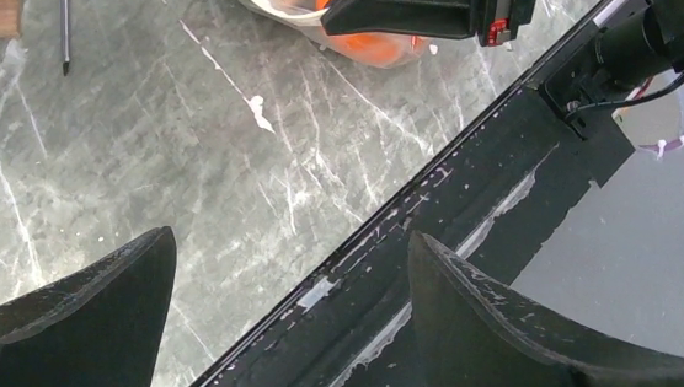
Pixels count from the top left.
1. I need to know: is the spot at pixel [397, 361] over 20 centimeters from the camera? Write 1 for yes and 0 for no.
1
